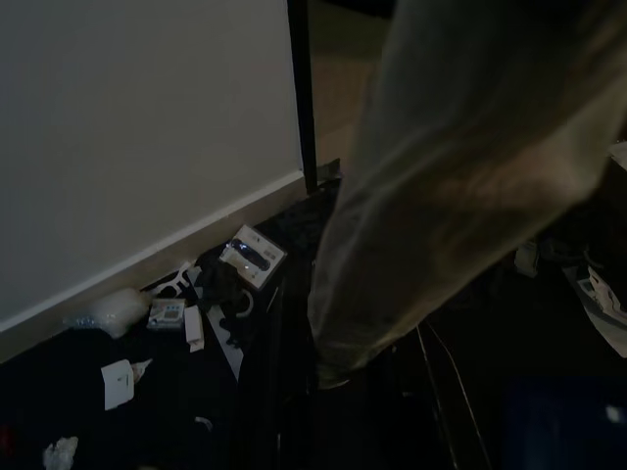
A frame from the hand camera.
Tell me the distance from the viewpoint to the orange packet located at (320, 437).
not visible

What is the depth value of the small packet located at (252, 257)?
688 mm

